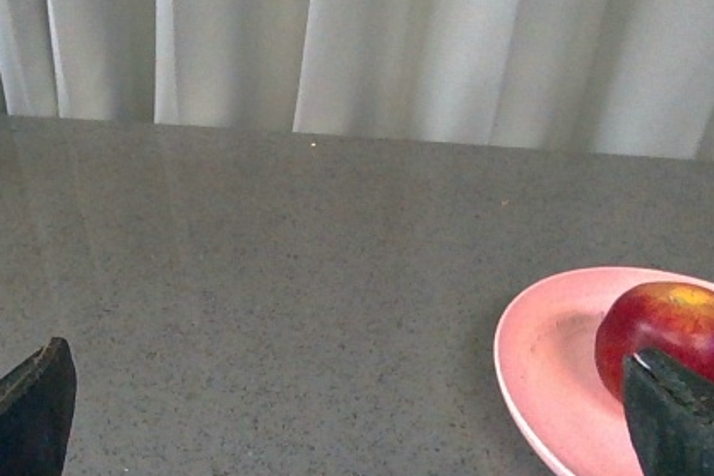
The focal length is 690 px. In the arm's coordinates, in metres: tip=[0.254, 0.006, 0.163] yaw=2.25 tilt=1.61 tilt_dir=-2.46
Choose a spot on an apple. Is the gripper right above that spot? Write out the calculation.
Apple: pixel (685, 321)
Spot straight below the gripper: below the image
Error right in the image ≈ 0.215 m
Error up in the image ≈ 0.221 m
Image right, in the arm's axes = (cos(yaw), sin(yaw)) = (cos(2.25), sin(2.25)) = (-0.628, 0.778)
Image up, in the arm's axes = (-sin(yaw), cos(yaw)) = (-0.778, -0.628)
Move = error right × image right + error up × image up = 0.215 × (-0.628, 0.778) + 0.221 × (-0.778, -0.628) = (-0.307, 0.028) m
Goal = tip + move = (0.254, 0.006) + (-0.307, 0.028) = (-0.053, 0.034) m
Length of the move = √((-0.307)² + 0.028²) = 0.308 m
Lined up (within 0.02 m)? 0.308 ≥ 0.02, so no
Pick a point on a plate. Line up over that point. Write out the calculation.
Plate: pixel (560, 403)
Spot straight below the gripper: below the image
Error right in the image ≈ 0.166 m
Error up in the image ≈ 0.232 m
Image right, in the arm's axes = (cos(yaw), sin(yaw)) = (cos(2.25), sin(2.25)) = (-0.628, 0.778)
Image up, in the arm's axes = (-sin(yaw), cos(yaw)) = (-0.778, -0.628)
Move = error right × image right + error up × image up = 0.166 × (-0.628, 0.778) + 0.232 × (-0.778, -0.628) = (-0.285, -0.017) m
Goal = tip + move = (0.254, 0.006) + (-0.285, -0.017) = (-0.031, -0.011) m
Length of the move = √((-0.285)² + (-0.017)²) = 0.286 m
Lined up to begin with (within 0.02 m)? 0.286 ≥ 0.02, so no
